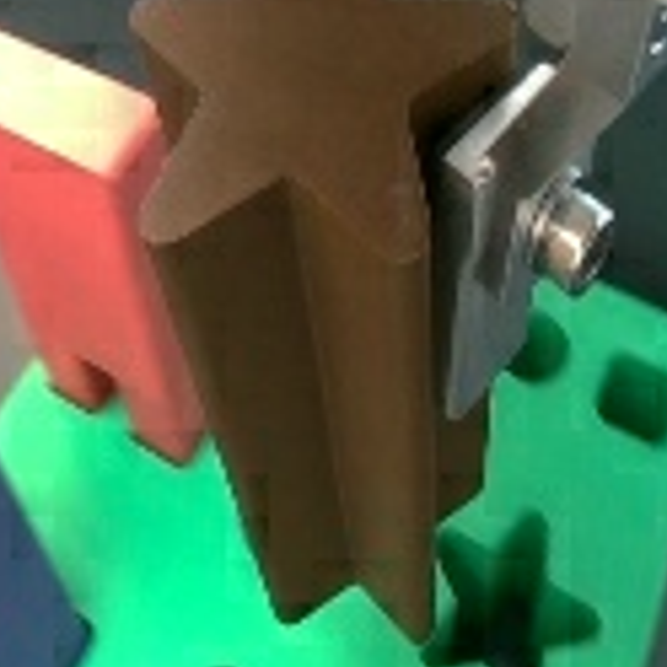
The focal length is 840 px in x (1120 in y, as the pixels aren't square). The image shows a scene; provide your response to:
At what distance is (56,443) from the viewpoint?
302mm

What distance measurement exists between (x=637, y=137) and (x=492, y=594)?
13.9 centimetres

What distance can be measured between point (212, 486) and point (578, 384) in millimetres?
133

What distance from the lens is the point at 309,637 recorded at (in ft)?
0.85

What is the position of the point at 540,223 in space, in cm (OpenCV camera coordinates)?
(2.8, -1.1, 11.5)

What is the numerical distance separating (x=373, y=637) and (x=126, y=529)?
8.9 cm

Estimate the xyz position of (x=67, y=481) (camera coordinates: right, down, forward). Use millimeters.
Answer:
(-94, 39, 293)

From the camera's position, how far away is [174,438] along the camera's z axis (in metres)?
0.29

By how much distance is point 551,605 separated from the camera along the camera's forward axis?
26.8 cm

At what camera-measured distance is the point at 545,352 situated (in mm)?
325

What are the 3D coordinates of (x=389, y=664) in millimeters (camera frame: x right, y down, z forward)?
(17, 77, 253)

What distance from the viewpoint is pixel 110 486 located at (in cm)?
29.1

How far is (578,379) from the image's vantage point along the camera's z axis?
0.989 ft

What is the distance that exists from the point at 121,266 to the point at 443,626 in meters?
0.13

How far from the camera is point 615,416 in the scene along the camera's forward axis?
327 millimetres

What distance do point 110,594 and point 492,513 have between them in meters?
0.13

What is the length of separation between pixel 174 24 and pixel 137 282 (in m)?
0.11

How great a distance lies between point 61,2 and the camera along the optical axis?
0.44 meters
